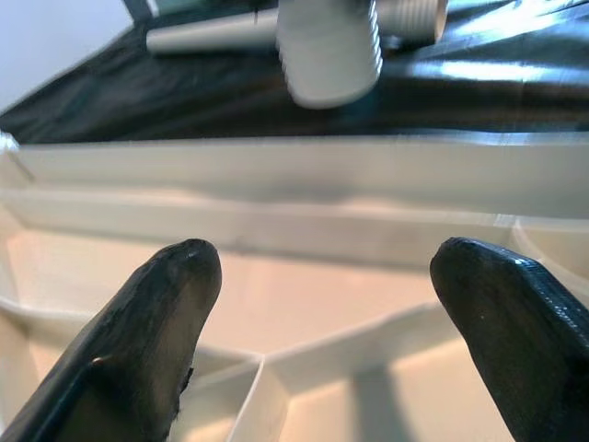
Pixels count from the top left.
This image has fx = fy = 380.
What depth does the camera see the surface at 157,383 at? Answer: Somewhere near 65 mm.
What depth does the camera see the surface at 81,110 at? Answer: Somewhere near 393 mm.
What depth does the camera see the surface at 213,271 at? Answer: Somewhere near 96 mm.
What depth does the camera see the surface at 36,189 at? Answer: Somewhere near 261 mm.
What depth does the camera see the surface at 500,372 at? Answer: Somewhere near 73 mm.
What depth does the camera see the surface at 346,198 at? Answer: Somewhere near 179 mm.
